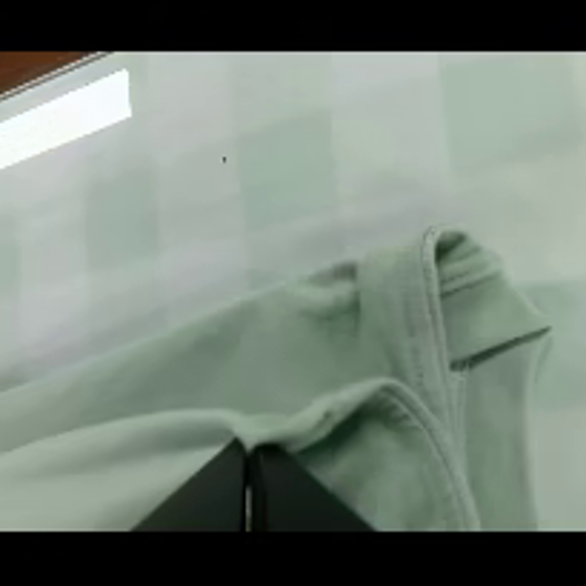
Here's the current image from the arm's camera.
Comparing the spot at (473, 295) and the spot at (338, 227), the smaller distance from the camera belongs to the spot at (473, 295).
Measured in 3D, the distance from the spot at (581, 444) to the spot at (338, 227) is eleven centimetres.
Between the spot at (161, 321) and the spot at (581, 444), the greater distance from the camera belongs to the spot at (161, 321).
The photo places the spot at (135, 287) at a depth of twenty-seven centimetres.
